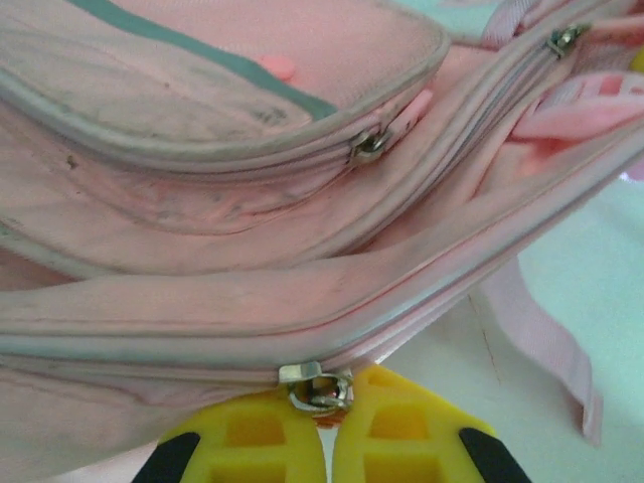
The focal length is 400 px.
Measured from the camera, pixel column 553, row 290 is 0.234 m away.
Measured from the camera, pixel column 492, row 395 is 0.195 m away.
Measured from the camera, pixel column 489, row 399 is 0.193 m away.
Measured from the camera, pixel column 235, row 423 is 0.068 m away.
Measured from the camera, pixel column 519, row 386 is 0.200 m away.
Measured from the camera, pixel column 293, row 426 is 0.067 m away.
